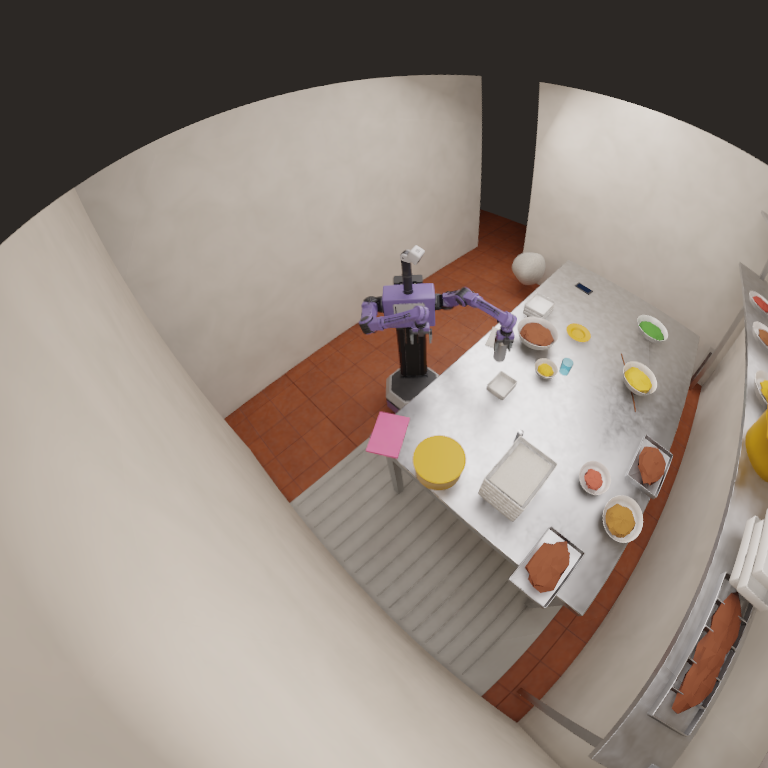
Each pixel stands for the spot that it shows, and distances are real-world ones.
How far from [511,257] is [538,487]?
400.5cm

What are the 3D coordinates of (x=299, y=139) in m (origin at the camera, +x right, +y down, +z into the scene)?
(-0.662, -1.917, 2.114)

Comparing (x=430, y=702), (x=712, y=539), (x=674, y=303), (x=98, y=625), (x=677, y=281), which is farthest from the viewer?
(x=674, y=303)

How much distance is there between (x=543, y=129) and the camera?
256.5 centimetres

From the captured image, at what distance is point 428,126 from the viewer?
2805mm

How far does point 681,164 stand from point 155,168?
13.763 ft

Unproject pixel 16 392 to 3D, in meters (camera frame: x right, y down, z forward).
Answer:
(-0.363, 0.008, 0.191)

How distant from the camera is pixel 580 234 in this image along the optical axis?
10.157ft

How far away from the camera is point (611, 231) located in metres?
2.769

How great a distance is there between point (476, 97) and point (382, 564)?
16.046 feet

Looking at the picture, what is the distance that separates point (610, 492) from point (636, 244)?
2719 millimetres

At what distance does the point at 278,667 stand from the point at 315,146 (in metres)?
3.028

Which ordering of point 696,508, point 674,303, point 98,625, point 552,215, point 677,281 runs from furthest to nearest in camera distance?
1. point 552,215
2. point 674,303
3. point 677,281
4. point 696,508
5. point 98,625

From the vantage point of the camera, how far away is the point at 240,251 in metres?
2.383

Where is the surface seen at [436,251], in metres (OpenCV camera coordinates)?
(0.679, -1.714, 4.115)

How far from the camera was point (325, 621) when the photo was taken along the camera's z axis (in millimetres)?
688

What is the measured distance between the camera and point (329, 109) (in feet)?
6.845

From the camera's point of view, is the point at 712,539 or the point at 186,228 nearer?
the point at 712,539

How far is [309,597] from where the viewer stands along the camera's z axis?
2.507ft

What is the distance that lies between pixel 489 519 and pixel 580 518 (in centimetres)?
49.3

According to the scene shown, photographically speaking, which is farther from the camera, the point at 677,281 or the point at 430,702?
the point at 677,281

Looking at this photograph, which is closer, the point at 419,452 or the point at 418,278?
the point at 419,452

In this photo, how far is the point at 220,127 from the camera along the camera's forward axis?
5.452 ft
